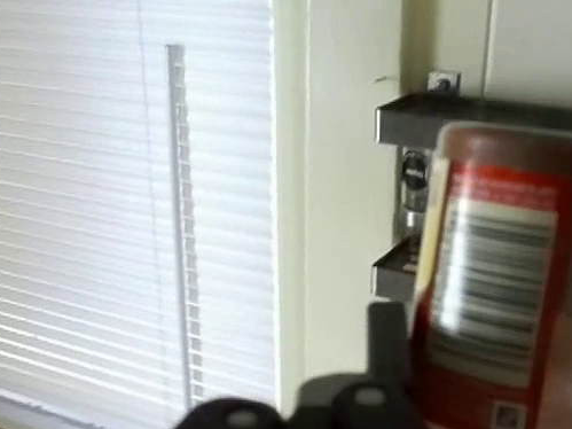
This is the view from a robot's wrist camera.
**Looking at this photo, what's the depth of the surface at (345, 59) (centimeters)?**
68.6 centimeters.

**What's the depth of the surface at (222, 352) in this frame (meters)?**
0.972 meters.

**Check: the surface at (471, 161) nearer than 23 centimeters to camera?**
Yep.

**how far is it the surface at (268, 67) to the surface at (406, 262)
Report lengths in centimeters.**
27.5 centimeters.

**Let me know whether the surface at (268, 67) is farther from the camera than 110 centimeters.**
Nope.

